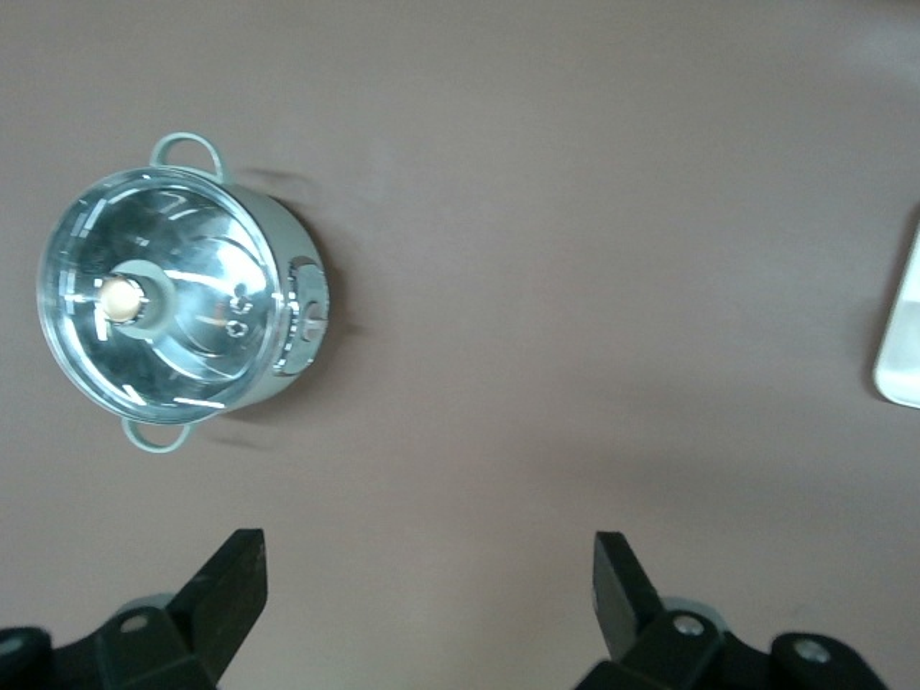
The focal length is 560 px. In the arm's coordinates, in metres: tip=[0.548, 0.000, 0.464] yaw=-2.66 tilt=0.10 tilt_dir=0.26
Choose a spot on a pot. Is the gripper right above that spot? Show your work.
Pot: at (170, 308)
Going straight down, the gripper lands at: (497, 378)
Error right in the image ~ -0.280 m
Error up in the image ~ 0.083 m
Image right, in the arm's axes = (cos(yaw), sin(yaw)) = (cos(-2.66), sin(-2.66)) = (-0.886, -0.463)
Image up, in the arm's axes = (-sin(yaw), cos(yaw)) = (0.463, -0.886)
Move = error right * image right + error up * image up = -0.280 * (-0.886, -0.463) + 0.083 * (0.463, -0.886) = (0.287, 0.056) m
Target = tip + move = (0.548, 0.000) + (0.287, 0.056) = (0.835, 0.056) m
Distance to move = sqrt(0.287**2 + 0.056**2) = 0.292 m
Lined up (within 0.02 m)? 0.292 >= 0.02, so no
